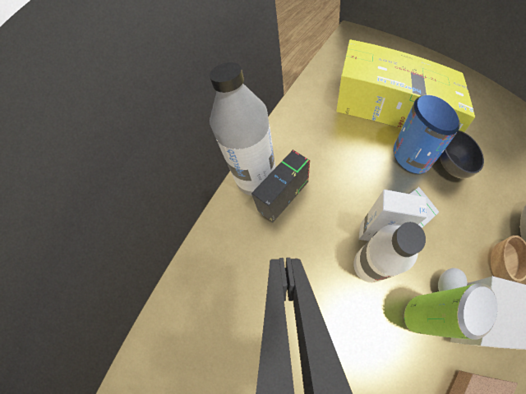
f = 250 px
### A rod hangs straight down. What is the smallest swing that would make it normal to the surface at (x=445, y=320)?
around 90 deg

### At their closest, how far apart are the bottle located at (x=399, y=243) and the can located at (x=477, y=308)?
around 49 millimeters

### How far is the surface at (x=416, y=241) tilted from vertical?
around 90 deg

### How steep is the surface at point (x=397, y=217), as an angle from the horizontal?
around 89 deg

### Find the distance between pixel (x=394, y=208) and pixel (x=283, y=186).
around 133 millimeters

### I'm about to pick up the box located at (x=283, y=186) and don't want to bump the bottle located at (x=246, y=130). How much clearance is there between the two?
around 8 millimeters

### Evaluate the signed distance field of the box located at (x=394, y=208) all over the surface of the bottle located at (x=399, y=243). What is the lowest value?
around 4 millimeters

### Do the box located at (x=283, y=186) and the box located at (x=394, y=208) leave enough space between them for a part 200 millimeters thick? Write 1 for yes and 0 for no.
0

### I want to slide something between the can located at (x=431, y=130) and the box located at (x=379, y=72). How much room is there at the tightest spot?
around 16 millimeters

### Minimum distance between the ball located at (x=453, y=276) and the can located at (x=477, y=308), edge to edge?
around 9 millimeters

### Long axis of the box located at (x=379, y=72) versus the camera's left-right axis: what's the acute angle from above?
around 20 deg

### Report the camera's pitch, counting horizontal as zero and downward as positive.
around 64 deg

